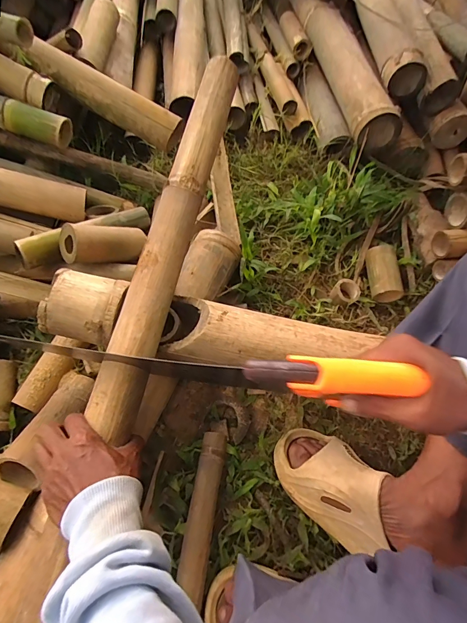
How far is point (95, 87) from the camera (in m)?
0.63
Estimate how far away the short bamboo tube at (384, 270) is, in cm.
67.9
